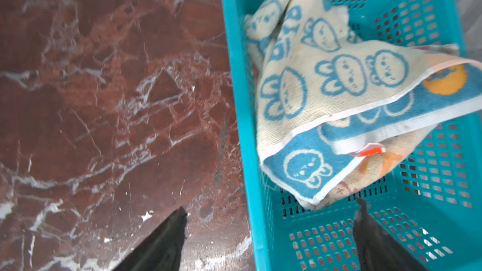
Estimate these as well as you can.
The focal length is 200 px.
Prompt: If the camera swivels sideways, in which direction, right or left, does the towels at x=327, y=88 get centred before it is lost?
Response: Right.

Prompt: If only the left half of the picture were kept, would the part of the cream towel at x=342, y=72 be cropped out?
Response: Yes.

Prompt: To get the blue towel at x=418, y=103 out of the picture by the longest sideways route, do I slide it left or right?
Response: Left.

